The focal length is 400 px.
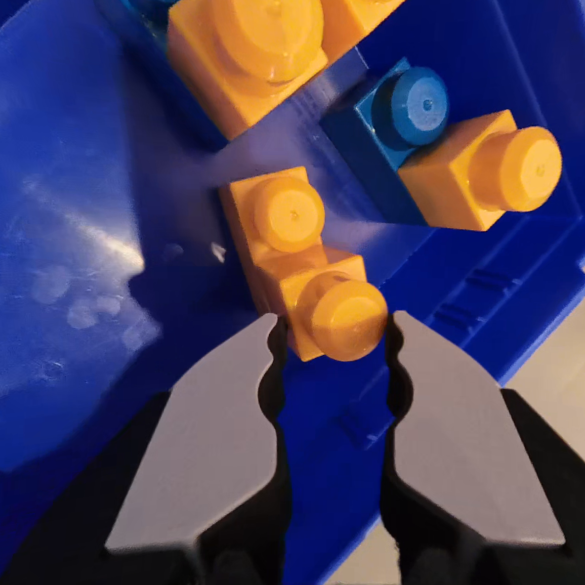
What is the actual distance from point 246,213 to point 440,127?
0.084 metres

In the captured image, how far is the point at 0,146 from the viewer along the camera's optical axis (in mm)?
173

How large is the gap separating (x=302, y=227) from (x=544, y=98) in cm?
10.0

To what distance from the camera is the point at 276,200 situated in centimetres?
14.6

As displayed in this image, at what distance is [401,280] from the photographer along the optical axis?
22.0 cm

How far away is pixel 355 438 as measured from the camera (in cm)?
16.8

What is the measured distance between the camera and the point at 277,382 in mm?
103

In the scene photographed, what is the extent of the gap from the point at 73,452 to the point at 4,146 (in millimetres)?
135

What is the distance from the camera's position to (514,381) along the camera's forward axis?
0.288 meters

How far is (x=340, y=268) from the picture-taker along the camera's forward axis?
0.140 metres

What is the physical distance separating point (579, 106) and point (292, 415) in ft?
0.582

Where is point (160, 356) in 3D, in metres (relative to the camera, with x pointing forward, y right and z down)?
(0.203, -0.063, 0.033)

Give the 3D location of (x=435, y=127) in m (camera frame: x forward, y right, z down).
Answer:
(0.159, 0.057, -0.063)

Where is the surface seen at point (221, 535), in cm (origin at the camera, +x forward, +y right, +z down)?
(6.3, -1.1, 4.0)

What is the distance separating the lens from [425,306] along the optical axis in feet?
0.633

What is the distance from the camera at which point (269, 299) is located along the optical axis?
0.527 feet
